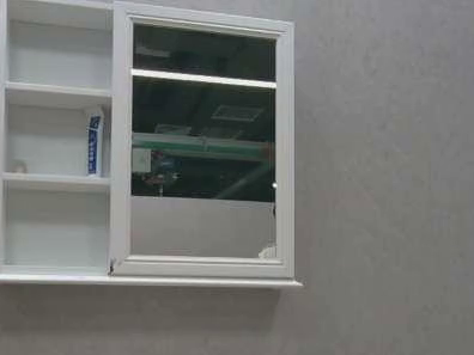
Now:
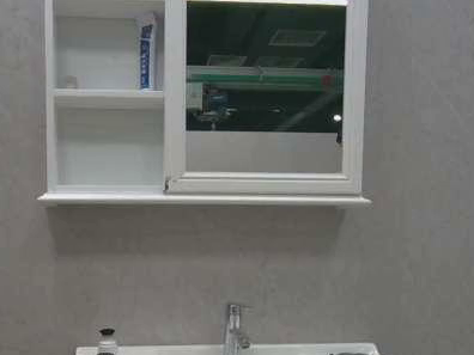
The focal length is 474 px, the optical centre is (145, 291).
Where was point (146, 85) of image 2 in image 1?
[93, 171]
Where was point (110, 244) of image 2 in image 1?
[55, 322]
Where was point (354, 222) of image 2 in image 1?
[289, 301]
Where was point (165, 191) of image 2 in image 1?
[110, 273]
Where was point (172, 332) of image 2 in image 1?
out of view
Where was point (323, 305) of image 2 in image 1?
out of view
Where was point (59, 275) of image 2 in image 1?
[2, 352]
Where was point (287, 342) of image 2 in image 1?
out of view
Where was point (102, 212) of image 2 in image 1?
[48, 290]
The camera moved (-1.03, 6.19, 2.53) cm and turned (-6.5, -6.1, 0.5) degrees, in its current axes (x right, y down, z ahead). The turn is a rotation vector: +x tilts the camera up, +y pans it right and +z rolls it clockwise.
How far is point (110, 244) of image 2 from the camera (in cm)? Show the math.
In image 1: (55, 322)
Lens distortion: small
Corrected for the turn = (55, 322) rotated by (6.5, 6.1, -0.5) degrees = (107, 269)
Parallax in y = 269 - 244 = 25 px
Pixels from centre = 269 - 291 = -22 px
Depth = (focal length × move down - pixels from centre × move ahead) / parallax = (474 × 6.19 - (-22) × 2.53) / 25 = (2934.06 - (-55.66)) / 25 = 2989.72 / 25 = 119.6 cm
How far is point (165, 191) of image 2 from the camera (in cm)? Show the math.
In image 1: (110, 273)
Lens distortion: small
Corrected for the turn = (110, 273) rotated by (6.5, 6.1, -0.5) degrees = (160, 219)
Parallax in y = 219 - 191 = 28 px
Pixels from centre = 219 - 291 = -72 px
Depth = (focal length × move down - pixels from centre × move ahead) / parallax = (474 × 6.19 - (-72) × 2.53) / 28 = (2934.06 - (-182.16)) / 28 = 3116.22 / 28 = 111.3 cm
